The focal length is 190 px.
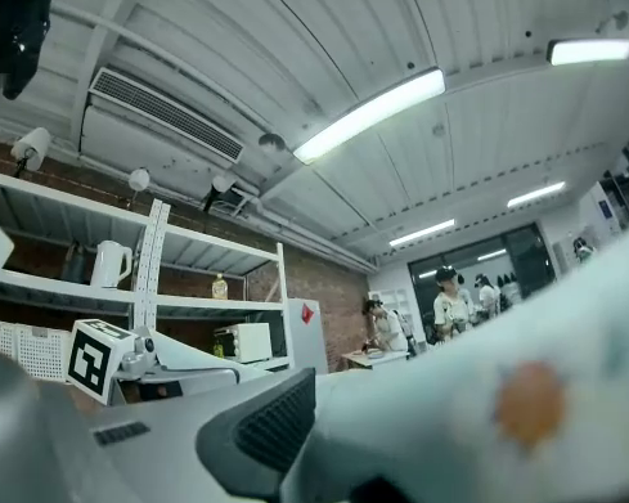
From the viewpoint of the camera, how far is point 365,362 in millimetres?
2018

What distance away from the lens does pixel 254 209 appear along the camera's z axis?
217.5 cm

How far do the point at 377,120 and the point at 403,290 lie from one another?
3894 mm

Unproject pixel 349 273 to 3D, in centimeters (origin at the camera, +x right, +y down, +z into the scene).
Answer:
(77.0, 48.0, 421.9)

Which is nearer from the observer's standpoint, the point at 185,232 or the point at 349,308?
the point at 185,232

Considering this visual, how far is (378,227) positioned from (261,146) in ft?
8.263

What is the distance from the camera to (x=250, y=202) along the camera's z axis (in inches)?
80.95

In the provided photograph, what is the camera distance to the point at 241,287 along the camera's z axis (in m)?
1.998

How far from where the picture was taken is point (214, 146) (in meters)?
1.380

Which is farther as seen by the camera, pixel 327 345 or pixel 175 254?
pixel 327 345

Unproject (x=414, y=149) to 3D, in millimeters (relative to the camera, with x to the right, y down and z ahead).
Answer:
(1116, -1190, 1946)

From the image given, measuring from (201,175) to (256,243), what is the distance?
109.7 centimetres

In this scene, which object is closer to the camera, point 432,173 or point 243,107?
point 243,107

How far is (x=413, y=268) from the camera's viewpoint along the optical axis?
4312 mm

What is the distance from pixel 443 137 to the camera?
175.3cm

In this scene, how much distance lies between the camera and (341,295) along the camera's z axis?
11.996 feet

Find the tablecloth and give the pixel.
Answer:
(522, 423)

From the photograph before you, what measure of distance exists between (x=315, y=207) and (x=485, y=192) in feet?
8.742
